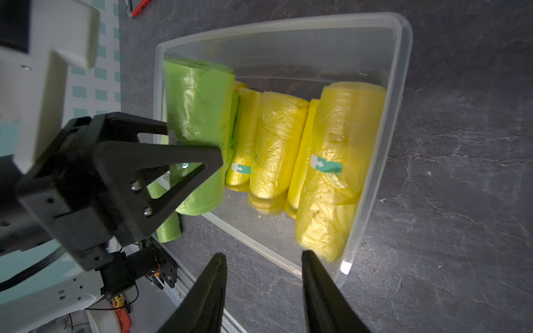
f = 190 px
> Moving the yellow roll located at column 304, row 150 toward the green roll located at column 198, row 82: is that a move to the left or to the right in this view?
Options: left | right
left
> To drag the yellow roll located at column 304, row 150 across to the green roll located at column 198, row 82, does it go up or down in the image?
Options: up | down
up
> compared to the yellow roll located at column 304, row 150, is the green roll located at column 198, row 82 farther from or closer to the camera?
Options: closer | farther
closer
